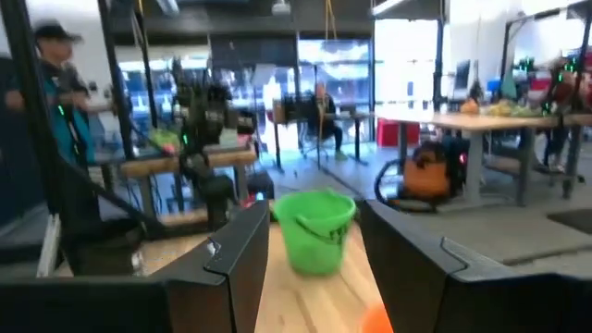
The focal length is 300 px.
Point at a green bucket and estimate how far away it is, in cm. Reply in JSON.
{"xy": [307, 237], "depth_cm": 55.4}
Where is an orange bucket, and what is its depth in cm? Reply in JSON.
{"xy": [376, 320], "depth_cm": 34.0}
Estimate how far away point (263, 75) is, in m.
4.823
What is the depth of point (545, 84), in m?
3.082
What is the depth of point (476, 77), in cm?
421.9
